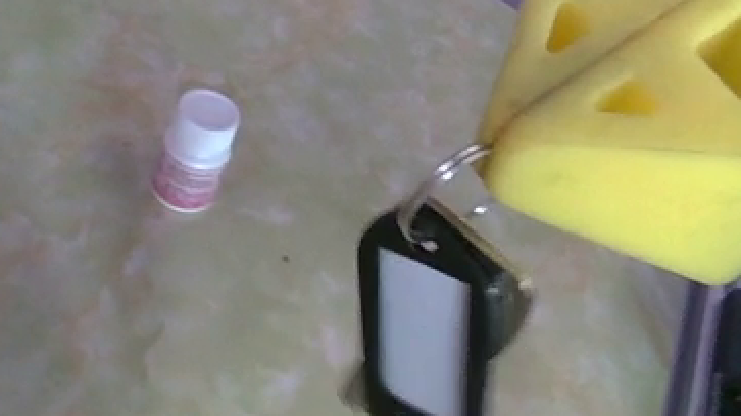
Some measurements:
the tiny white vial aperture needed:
28 mm
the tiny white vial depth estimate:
327 mm
